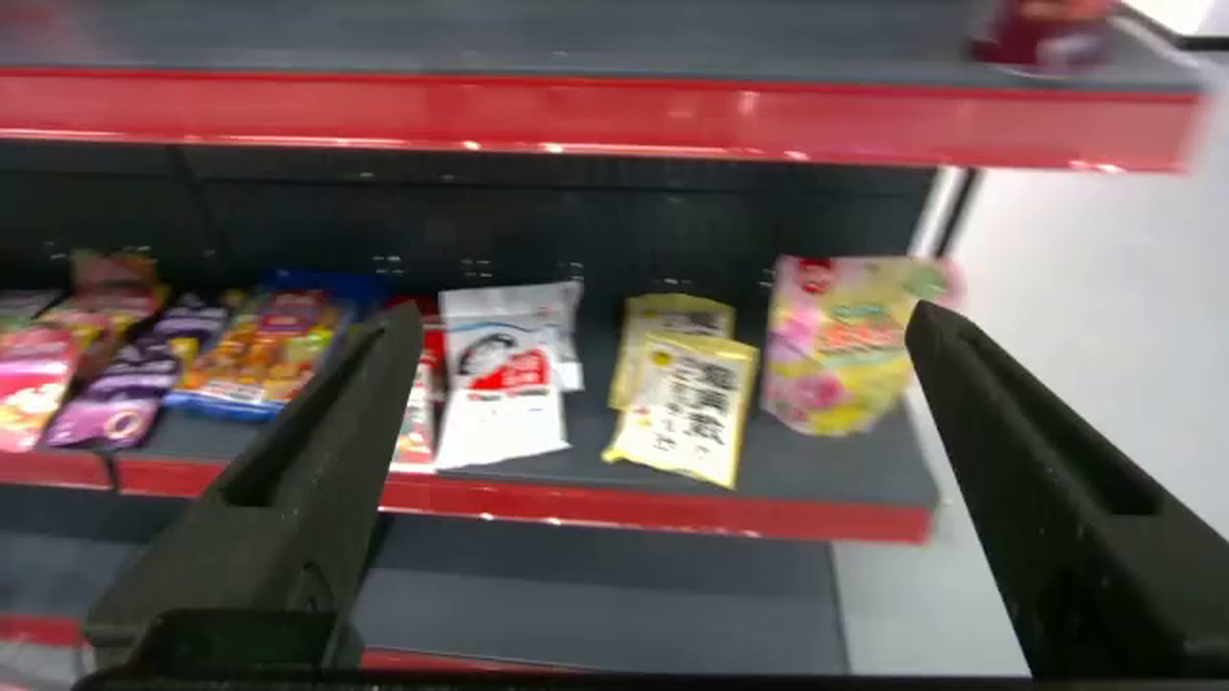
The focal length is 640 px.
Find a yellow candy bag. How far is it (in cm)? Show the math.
Location: (684, 413)
Opposite edges: (629, 392), (743, 417)
Size in pixels = √((743 - 629)² + (417 - 392)²) = 117 px
Actual size ≈ 12.8 cm
Distance from the camera = focal length × actual size / size in pixels = 640 × 12.8 / 117 = 70.0 cm
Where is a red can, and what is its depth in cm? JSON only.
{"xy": [1034, 35], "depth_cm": 33.2}
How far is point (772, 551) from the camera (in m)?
1.03
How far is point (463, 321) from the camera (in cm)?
75.4
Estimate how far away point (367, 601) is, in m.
0.98
